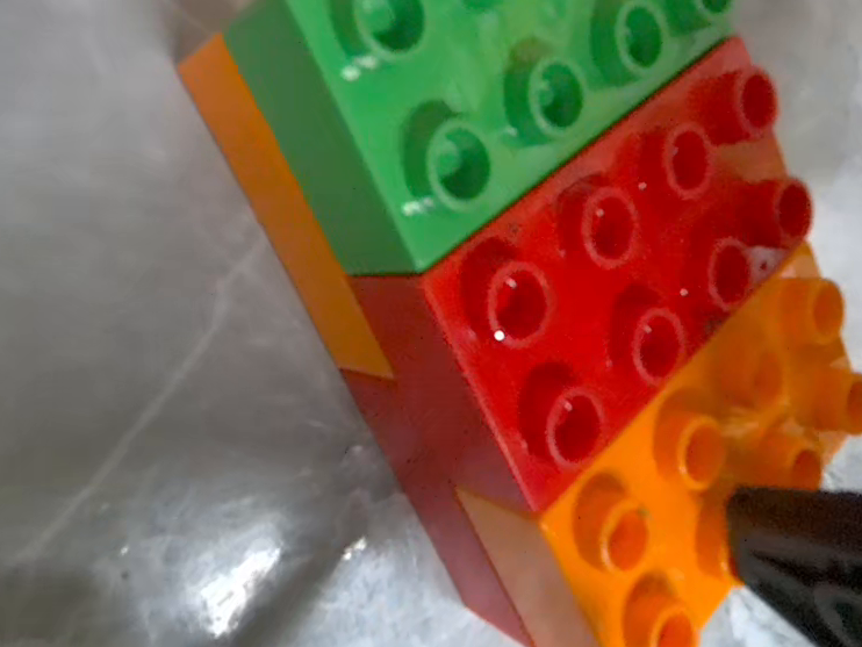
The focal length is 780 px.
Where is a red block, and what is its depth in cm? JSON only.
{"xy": [544, 329], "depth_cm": 9.0}
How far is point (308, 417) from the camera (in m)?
0.120
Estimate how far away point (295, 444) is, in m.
0.119
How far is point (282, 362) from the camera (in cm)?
11.8
